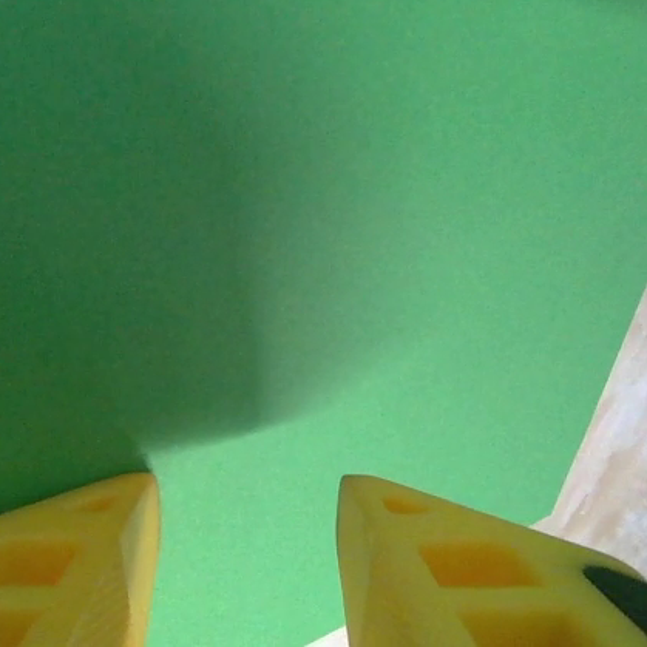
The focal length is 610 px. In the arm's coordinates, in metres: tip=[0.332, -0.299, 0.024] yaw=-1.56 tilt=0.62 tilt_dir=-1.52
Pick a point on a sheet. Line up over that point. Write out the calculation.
Sheet: pixel (144, 138)
Spot straight below the gripper: (217, 473)
Gap right in the image ≈ -0.009 m
Gap up in the image ≈ 0.055 m
Image right, in the arm's axes = (cos(yaw), sin(yaw)) = (cos(-1.56), sin(-1.56)) = (0.011, -1.000)
Image up, in the arm's axes = (-sin(yaw), cos(yaw)) = (1.000, 0.011)
Move = gap right × image right + gap up × image up = -0.009 × (0.011, -1.000) + 0.055 × (1.000, 0.011) = (0.055, 0.010) m
Target = tip + move = (0.332, -0.299) + (0.055, 0.010) = (0.387, -0.289) m
Distance to move = √(0.055² + 0.010²) = 0.056 m
Already lined up (within 0.02 m)? 0.056 ≥ 0.02, so no
